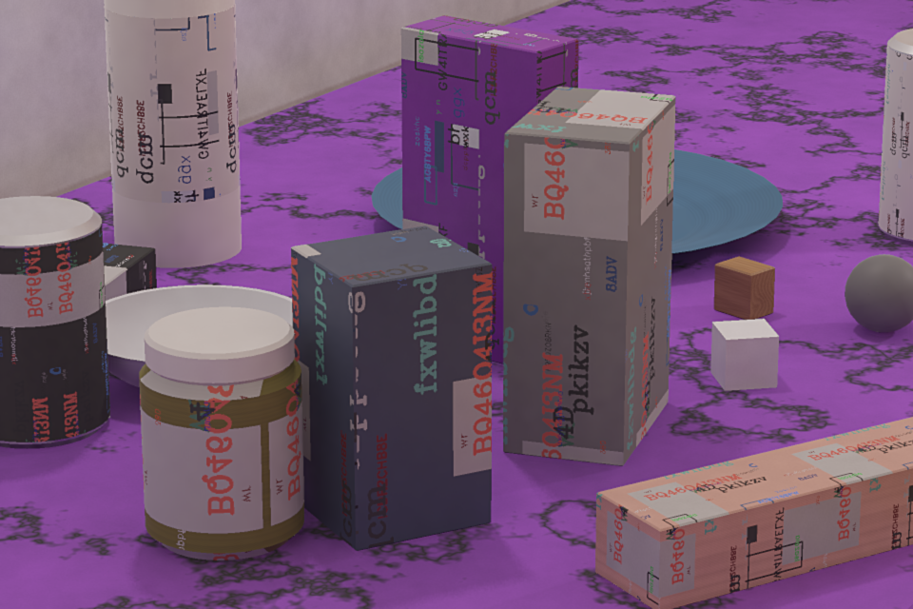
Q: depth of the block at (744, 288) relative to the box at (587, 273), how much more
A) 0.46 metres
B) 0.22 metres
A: B
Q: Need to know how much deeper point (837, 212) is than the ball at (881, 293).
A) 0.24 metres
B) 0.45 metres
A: A
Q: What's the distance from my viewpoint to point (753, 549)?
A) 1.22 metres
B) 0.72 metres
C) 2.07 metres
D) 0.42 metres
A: A
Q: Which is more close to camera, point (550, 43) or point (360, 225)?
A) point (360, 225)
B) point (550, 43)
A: B
